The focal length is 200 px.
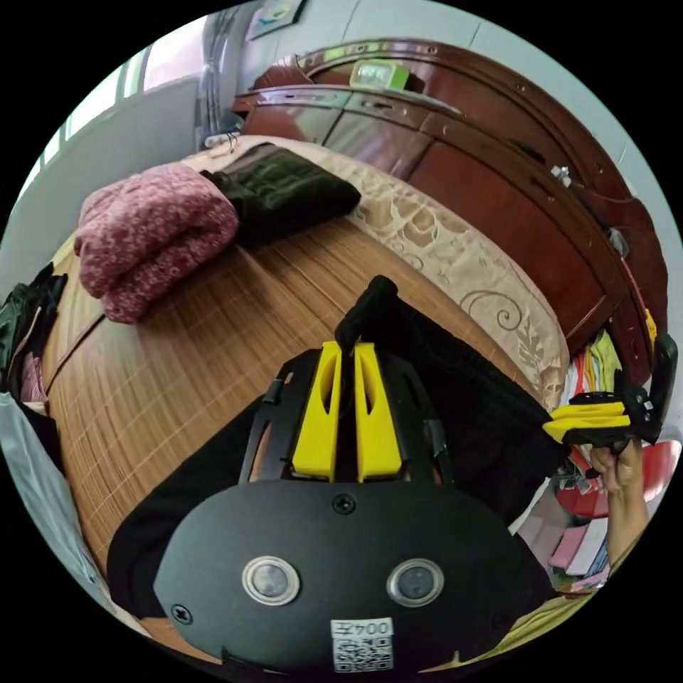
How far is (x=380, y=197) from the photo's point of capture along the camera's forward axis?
1.414 ft

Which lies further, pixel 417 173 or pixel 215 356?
pixel 417 173

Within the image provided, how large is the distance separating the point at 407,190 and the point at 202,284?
529 millimetres

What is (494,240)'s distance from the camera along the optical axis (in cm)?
37.9

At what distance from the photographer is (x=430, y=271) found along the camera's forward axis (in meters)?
0.402

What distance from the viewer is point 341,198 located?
1.274ft

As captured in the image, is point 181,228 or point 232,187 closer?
point 181,228

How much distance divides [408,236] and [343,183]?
198mm

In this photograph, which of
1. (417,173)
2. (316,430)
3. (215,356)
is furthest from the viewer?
(417,173)

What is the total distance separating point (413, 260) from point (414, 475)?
446mm

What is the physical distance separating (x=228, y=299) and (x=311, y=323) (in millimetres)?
148

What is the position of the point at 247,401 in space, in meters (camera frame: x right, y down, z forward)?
(-0.125, 0.069, 0.238)

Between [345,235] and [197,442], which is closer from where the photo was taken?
[197,442]

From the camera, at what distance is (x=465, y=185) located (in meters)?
0.345

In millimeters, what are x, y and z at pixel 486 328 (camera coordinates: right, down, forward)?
(311, -43, 370)

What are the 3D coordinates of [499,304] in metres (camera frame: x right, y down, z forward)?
(0.346, -0.096, 0.359)

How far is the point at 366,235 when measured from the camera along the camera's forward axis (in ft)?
1.397

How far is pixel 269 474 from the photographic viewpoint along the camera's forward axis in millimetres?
57

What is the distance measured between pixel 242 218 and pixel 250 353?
23.7 centimetres

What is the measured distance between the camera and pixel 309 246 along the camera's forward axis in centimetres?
37.6

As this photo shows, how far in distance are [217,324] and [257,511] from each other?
0.977 feet

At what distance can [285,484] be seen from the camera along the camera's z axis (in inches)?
1.96

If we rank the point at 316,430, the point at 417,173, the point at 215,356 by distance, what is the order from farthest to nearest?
the point at 417,173 > the point at 215,356 > the point at 316,430
